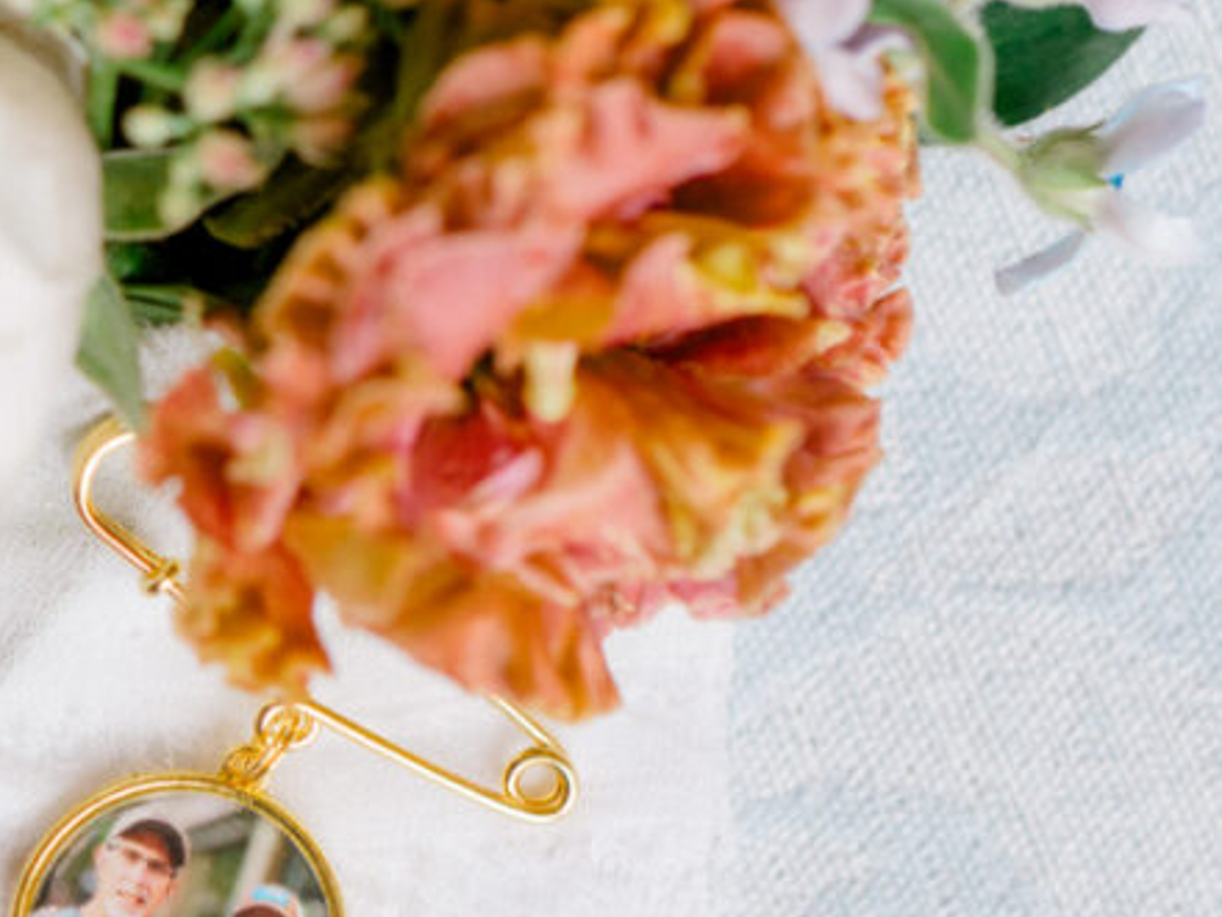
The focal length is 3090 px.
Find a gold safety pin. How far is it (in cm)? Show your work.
Position in the image: (298, 715)
Edges: (70, 487), (548, 815)
Size in pixels = √((548 − 70)² + (815 − 487)²) = 580 px
True size ≈ 4.2 cm
Distance = focal length × true size / size in pixels = 3090 × 4.2 / 580 = 22.4 cm
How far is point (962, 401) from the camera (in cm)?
23.5
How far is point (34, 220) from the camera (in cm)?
16.1
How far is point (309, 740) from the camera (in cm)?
22.8
